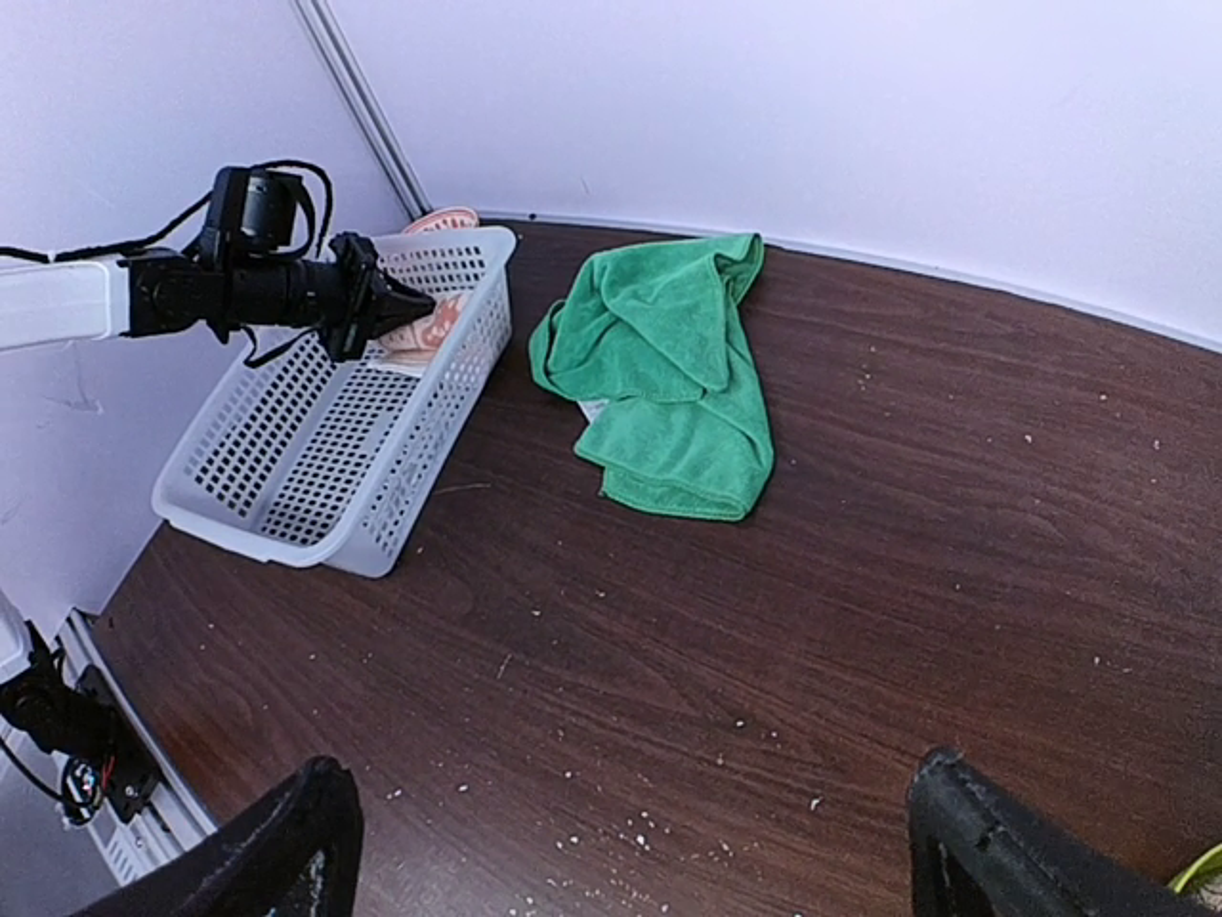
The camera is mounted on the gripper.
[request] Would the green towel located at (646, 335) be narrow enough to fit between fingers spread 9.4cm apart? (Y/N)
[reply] N
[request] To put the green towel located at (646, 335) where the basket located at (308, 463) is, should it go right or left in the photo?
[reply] left
